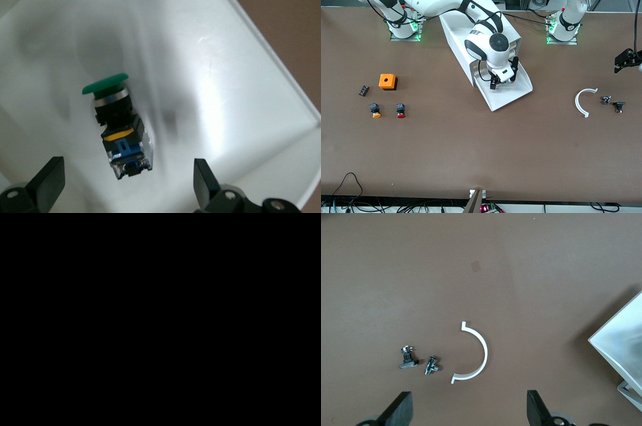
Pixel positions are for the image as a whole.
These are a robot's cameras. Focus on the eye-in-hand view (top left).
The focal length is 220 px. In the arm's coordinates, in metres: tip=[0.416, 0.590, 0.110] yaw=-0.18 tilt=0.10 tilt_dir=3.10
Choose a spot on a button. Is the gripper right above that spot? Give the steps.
Button: pixel (117, 125)
Going straight down, the gripper lands at: (132, 160)
Offset right in the image ≈ -0.012 m
Offset up in the image ≈ 0.025 m
Image right, in the arm's axes = (cos(yaw), sin(yaw)) = (cos(-0.18), sin(-0.18)) = (0.984, -0.179)
Image up, in the arm's axes = (-sin(yaw), cos(yaw)) = (0.179, 0.984)
Move = offset right × image right + offset up × image up = -0.012 × (0.984, -0.179) + 0.025 × (0.179, 0.984) = (-0.007, 0.027) m
New position = tip + move = (0.416, 0.590) + (-0.007, 0.027) = (0.409, 0.617) m
Length of the move = √((-0.007)² + 0.027²) = 0.028 m
Lined up (within 0.02 m)? 0.028 ≥ 0.02, so no
